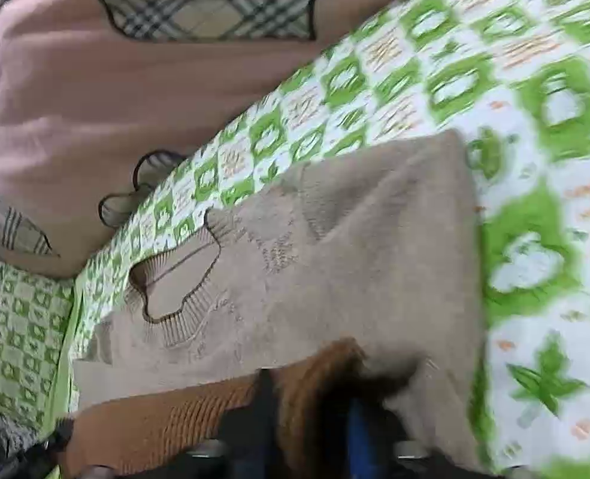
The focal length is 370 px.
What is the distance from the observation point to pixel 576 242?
97 millimetres

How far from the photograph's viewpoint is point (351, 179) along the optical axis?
6.57 inches

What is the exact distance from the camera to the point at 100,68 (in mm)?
310

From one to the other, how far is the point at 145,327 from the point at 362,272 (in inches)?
9.67

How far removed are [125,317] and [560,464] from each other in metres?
0.39

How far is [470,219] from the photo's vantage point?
0.12 metres

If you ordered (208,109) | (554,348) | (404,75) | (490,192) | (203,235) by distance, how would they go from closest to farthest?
(554,348) → (490,192) → (404,75) → (203,235) → (208,109)

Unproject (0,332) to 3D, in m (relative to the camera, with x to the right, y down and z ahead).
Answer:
(-0.641, 0.174, 0.594)

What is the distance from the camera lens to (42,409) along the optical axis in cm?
58.6

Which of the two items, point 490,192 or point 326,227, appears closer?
point 490,192

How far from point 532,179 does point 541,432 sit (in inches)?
3.55

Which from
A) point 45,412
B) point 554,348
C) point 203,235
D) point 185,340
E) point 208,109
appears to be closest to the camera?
point 554,348

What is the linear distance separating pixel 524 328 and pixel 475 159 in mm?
73

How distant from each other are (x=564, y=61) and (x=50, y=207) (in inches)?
24.12

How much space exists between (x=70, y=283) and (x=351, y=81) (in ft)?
2.34

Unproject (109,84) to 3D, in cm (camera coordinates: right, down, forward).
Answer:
(-19.1, -16.6, 32.5)

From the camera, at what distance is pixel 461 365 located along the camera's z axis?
0.10 meters

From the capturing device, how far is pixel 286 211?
0.725ft

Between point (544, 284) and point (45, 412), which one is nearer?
point (544, 284)

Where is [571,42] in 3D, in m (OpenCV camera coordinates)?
(0.124, -0.097, 0.116)

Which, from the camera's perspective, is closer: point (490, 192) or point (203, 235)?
point (490, 192)

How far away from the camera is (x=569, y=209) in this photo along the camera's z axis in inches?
4.05

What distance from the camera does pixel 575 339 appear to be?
0.281 ft
